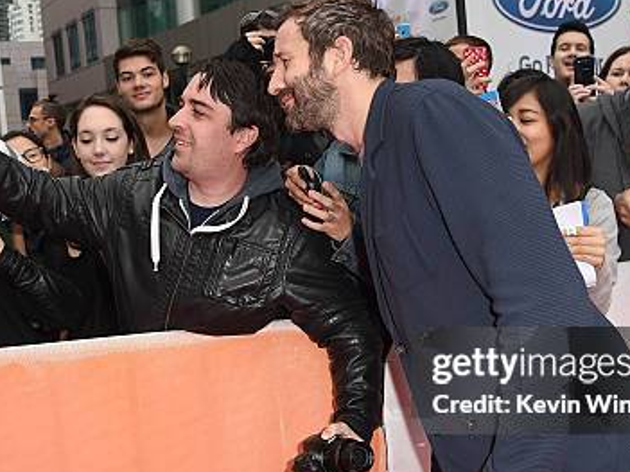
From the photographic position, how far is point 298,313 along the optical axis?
241 centimetres

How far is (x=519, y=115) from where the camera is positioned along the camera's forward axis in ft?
8.96

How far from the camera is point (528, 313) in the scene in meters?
1.51

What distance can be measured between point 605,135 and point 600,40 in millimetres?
4630

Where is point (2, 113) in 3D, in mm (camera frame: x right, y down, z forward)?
(-3261, -1273, 9634)

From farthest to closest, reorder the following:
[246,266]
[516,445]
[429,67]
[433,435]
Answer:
[429,67], [246,266], [433,435], [516,445]

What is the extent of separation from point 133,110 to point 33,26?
44370 mm

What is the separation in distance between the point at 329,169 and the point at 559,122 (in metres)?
0.79

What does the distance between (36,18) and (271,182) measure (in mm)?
42687

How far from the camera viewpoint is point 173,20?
24.9 meters

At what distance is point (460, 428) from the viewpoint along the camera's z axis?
1774mm

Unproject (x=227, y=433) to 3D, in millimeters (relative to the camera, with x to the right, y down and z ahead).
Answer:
(-241, 541, 2506)

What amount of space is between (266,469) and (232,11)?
19511 millimetres

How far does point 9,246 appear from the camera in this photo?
110 inches

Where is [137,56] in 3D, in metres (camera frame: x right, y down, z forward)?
(-0.82, -0.83, 4.27)

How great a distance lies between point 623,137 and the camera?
3.33 metres

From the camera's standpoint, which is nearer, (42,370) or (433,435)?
(433,435)

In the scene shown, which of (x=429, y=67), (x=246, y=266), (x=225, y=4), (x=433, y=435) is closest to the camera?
(x=433, y=435)

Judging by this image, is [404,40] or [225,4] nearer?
[404,40]

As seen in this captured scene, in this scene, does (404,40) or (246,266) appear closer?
(246,266)

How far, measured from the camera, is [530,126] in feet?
8.92

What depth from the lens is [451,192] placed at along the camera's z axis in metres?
1.56

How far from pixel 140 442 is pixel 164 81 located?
91.0 inches
